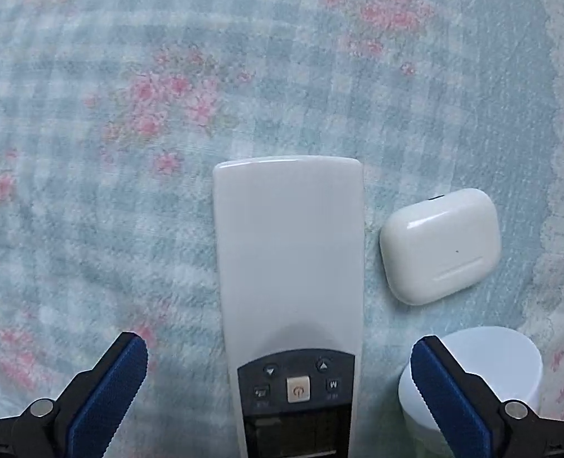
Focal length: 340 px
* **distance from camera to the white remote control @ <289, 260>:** 11.3 cm
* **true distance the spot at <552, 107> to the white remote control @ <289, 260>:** 14.0 cm
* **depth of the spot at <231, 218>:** 11.0 cm
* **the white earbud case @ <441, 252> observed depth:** 11.5 cm
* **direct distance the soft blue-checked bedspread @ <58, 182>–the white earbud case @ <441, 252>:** 14.2 cm
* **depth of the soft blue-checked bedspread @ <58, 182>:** 10.5 cm
